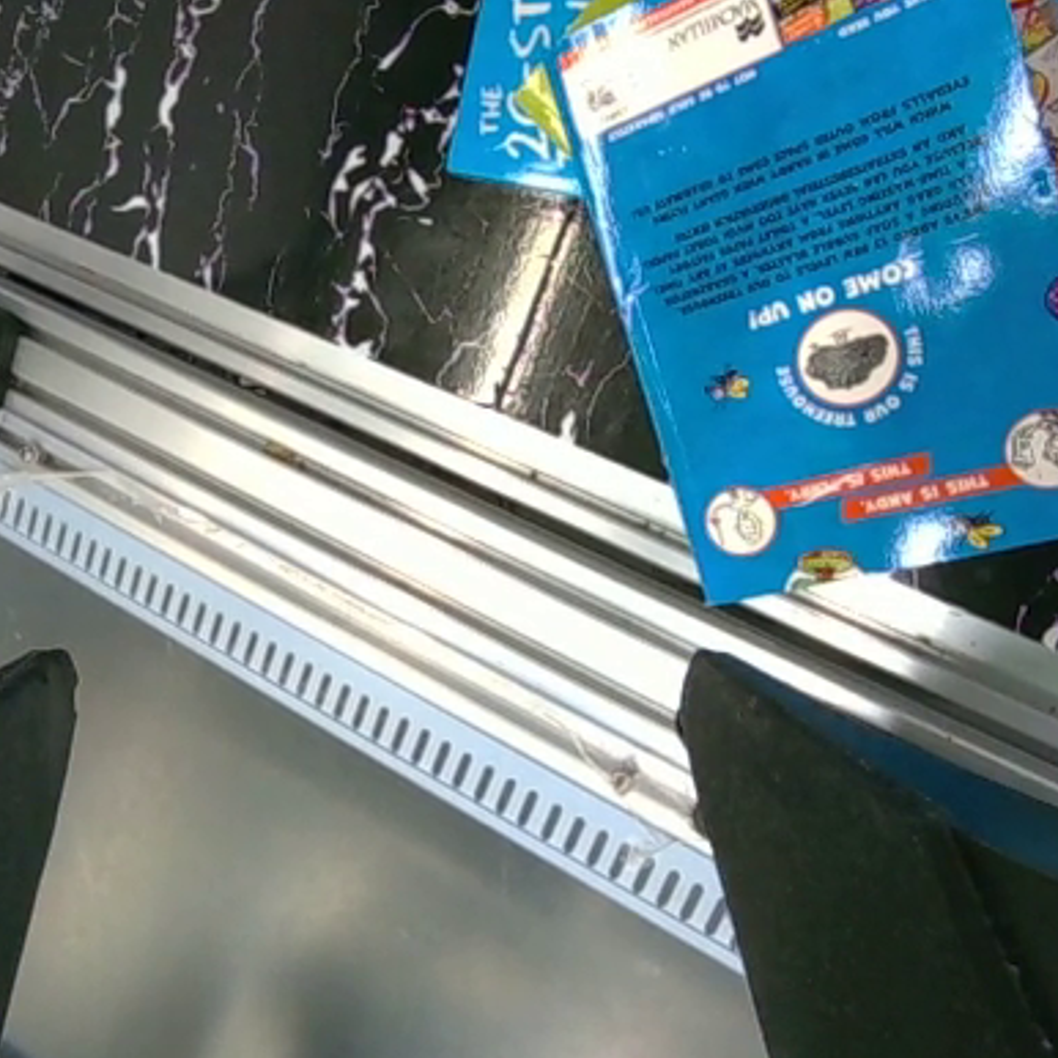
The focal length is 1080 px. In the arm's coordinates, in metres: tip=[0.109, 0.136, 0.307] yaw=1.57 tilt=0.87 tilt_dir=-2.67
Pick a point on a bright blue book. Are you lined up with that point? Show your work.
Bright blue book: pixel (856, 245)
Going straight down, the gripper lands at: (722, 508)
Error right in the image ≈ 0.040 m
Error up in the image ≈ 0.082 m
Image right, in the arm's axes = (cos(yaw), sin(yaw)) = (cos(1.57), sin(1.57)) = (0.001, 1.000)
Image up, in the arm's axes = (-sin(yaw), cos(yaw)) = (-1.000, 0.001)
Move = error right × image right + error up × image up = 0.040 × (0.001, 1.000) + 0.082 × (-1.000, 0.001) = (-0.082, 0.040) m
Target = tip + move = (0.109, 0.136) + (-0.082, 0.040) = (0.027, 0.176) m
Distance to move = √((-0.082)² + 0.040²) = 0.091 m
Lined up (within 0.02 m)? 0.091 ≥ 0.02, so no
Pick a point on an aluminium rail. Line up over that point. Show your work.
Aluminium rail: pixel (322, 437)
Going straight down, the gripper lands at: (722, 508)
Error right in the image ≈ -0.193 m
Error up in the image ≈ 0.020 m
Image right, in the arm's axes = (cos(yaw), sin(yaw)) = (cos(1.57), sin(1.57)) = (0.001, 1.000)
Image up, in the arm's axes = (-sin(yaw), cos(yaw)) = (-1.000, 0.001)
Move = error right × image right + error up × image up = -0.193 × (0.001, 1.000) + 0.020 × (-1.000, 0.001) = (-0.020, -0.193) m
Target = tip + move = (0.109, 0.136) + (-0.020, -0.193) = (0.089, -0.057) m
Distance to move = √((-0.020)² + (-0.193)²) = 0.194 m
Lined up before moving (within 0.02 m)? 0.194 ≥ 0.02, so no
